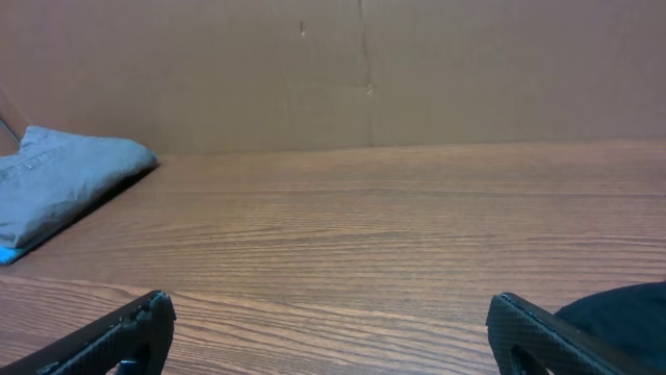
Estimate the camera's range to the surface at (589,25). Give it in centimeters. 46.3 centimeters.
what is distance between the brown cardboard wall seen at (364,73) and the surface at (209,32)
Give it in centimeters. 28.6 centimeters.
I'm trying to figure out if the brown cardboard wall seen at (364,73) or the surface at (240,126) is closer to the camera. Which? The brown cardboard wall seen at (364,73).
What's the range from the camera to the surface at (155,88)? Give it in centimeters. 68.2 centimeters.
What is the distance between the camera and the surface at (149,289)? Give it in centimeters. 38.1 centimeters.
